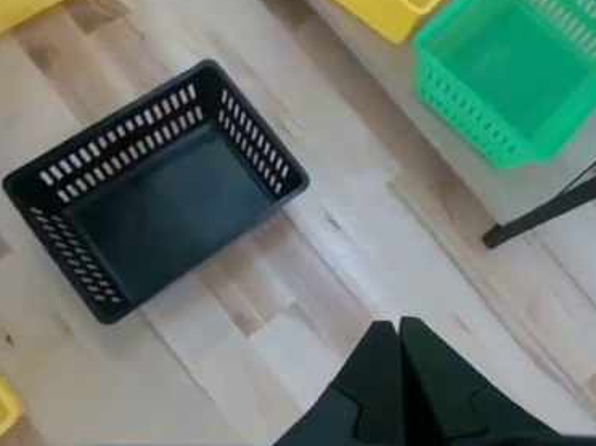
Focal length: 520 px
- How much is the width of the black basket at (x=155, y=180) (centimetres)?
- It's about 15.5cm across.
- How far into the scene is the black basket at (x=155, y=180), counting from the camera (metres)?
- About 0.378m from the camera.
